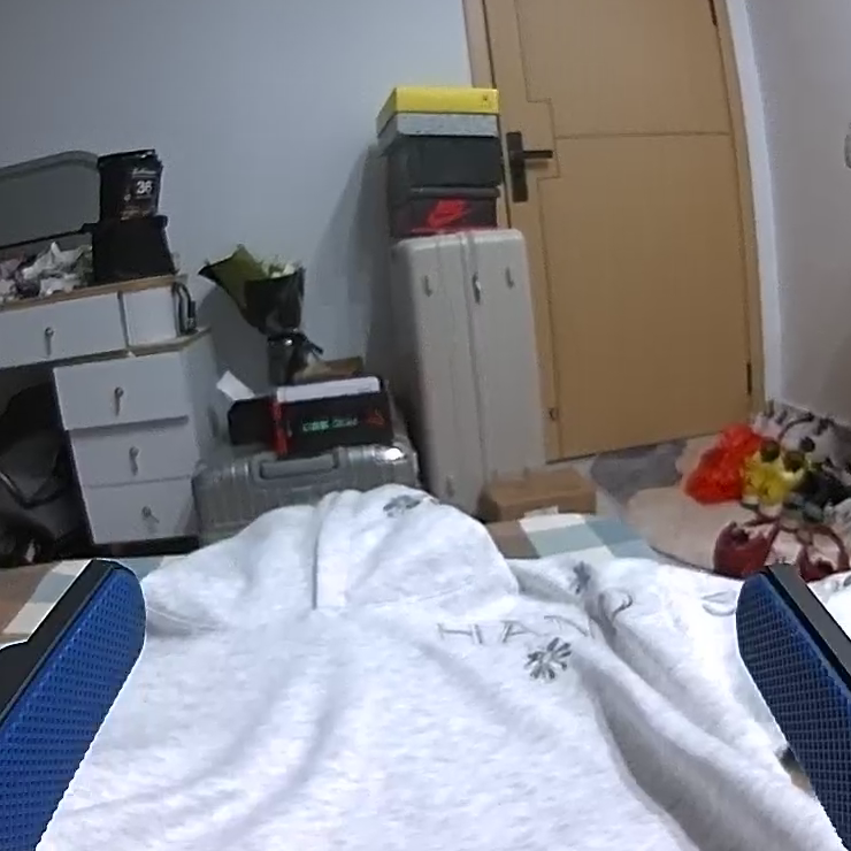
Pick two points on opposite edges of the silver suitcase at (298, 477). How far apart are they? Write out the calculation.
Actual span ≈ 46.0 cm
Edges: (197, 505), (411, 446)
Apparent span = √((411 - 197)² + (505 - 446)²) = 222 px
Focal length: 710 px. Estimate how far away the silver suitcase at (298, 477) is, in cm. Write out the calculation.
Distance = focal length × actual span / apparent span = 710 × 46.0 / 222 = 147.1 cm
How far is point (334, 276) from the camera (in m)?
1.974
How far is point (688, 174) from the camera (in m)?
2.091
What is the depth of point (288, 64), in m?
1.885
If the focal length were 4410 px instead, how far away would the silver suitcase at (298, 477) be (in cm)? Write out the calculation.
Distance = focal length × actual span / apparent span = 4410 × 46.0 / 222 = 913.8 cm
